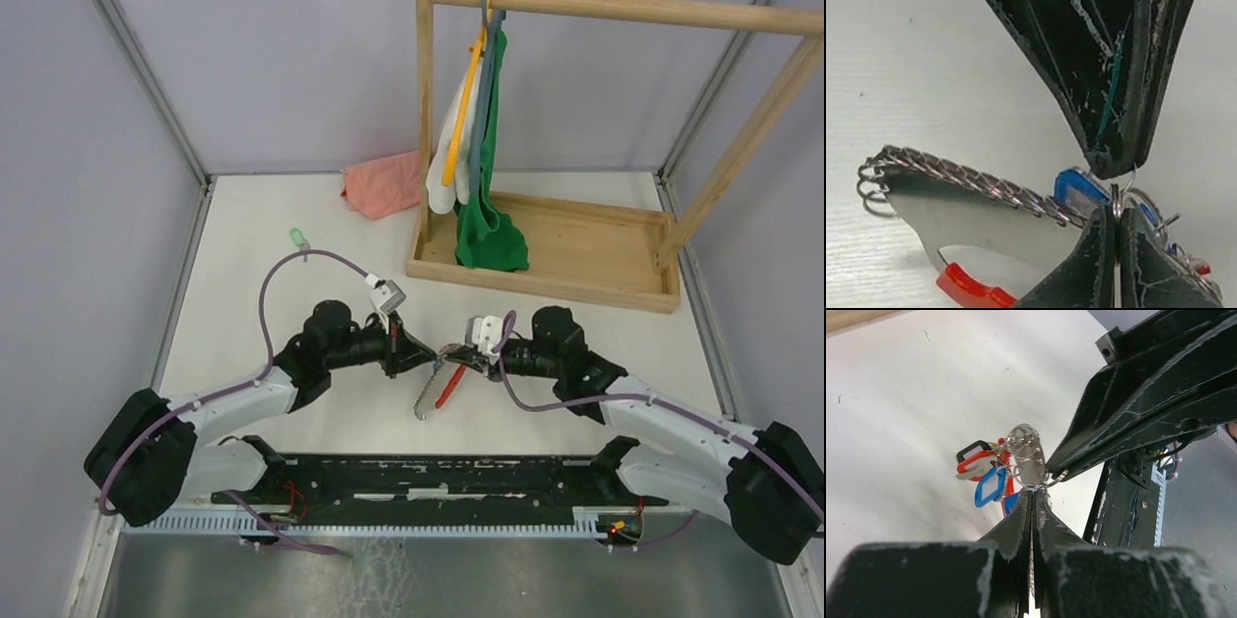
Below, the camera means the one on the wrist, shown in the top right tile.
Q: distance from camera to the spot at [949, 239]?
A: 9 inches
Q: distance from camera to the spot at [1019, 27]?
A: 6 inches
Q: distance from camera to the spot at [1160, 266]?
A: 4 inches
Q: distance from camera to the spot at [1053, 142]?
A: 13 inches
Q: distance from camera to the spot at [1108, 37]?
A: 6 inches
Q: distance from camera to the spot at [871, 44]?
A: 13 inches
